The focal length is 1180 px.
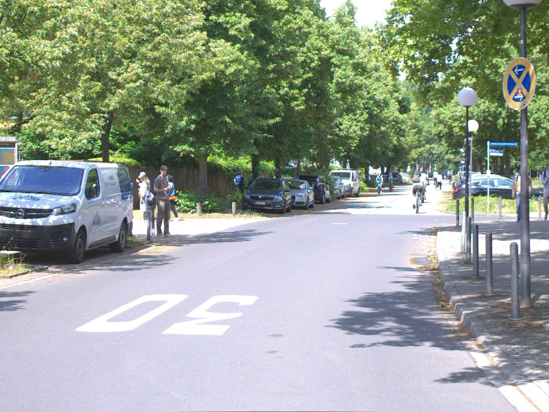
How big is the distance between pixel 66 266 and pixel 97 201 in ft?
7.31

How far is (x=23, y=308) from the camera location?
14.2 m

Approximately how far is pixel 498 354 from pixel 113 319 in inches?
170

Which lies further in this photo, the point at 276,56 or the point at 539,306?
the point at 276,56

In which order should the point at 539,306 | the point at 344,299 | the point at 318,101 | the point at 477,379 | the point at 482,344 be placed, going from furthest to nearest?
the point at 318,101, the point at 344,299, the point at 539,306, the point at 482,344, the point at 477,379

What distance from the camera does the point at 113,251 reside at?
24.4 metres

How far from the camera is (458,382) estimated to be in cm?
890

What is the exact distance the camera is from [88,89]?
24761 millimetres

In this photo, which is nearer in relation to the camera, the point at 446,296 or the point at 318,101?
the point at 446,296

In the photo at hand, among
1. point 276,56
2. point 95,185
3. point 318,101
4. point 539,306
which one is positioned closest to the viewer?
point 539,306

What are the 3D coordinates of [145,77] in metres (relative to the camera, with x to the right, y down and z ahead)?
(-2.79, -2.77, 25.48)

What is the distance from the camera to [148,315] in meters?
12.9

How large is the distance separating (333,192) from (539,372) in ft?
183

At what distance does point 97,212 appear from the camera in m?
22.2

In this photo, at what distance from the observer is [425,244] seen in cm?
2685

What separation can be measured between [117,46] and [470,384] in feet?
64.9

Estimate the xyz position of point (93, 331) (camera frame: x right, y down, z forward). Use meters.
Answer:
(-1.79, 1.24, 11.67)

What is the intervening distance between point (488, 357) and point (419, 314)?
3.19m

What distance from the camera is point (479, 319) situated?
480 inches

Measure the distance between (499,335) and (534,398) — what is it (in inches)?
115

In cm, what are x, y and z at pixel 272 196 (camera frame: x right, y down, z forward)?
(-8, -38, 4841)

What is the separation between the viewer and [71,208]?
21611 mm

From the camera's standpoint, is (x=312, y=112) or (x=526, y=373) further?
(x=312, y=112)
